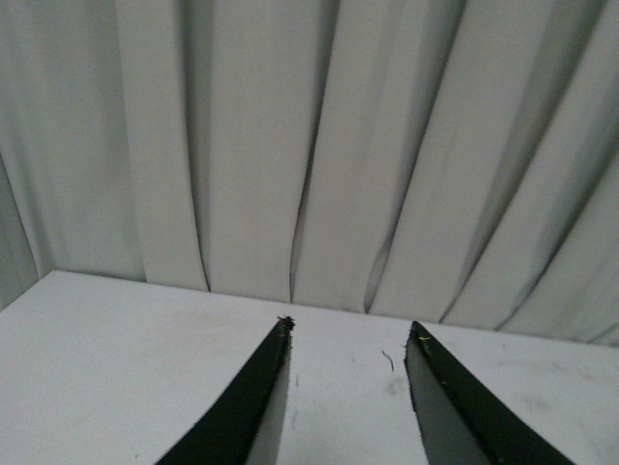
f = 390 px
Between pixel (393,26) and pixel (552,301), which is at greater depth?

pixel (552,301)

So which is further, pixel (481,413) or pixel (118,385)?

pixel (118,385)

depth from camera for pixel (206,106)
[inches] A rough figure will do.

16

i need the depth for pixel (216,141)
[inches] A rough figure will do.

17

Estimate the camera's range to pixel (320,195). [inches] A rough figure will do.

18

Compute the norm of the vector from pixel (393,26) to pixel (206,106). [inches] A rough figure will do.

8

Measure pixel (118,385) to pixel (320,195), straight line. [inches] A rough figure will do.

12

